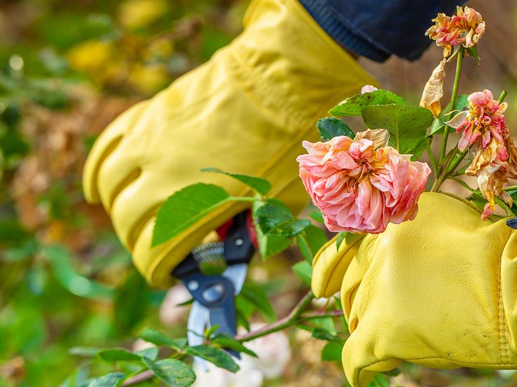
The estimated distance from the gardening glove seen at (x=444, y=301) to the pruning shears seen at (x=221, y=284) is 22.8 cm.
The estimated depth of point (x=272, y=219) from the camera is 63.6 cm.
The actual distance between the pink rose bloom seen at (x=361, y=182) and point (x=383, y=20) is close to 23.2 cm.
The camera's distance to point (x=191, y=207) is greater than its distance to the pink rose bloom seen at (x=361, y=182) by 13.7 cm.
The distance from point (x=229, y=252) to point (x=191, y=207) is 8.5 cm.
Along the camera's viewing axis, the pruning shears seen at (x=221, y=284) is 75.3 cm out.
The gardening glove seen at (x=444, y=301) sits 57.9 cm from the camera.
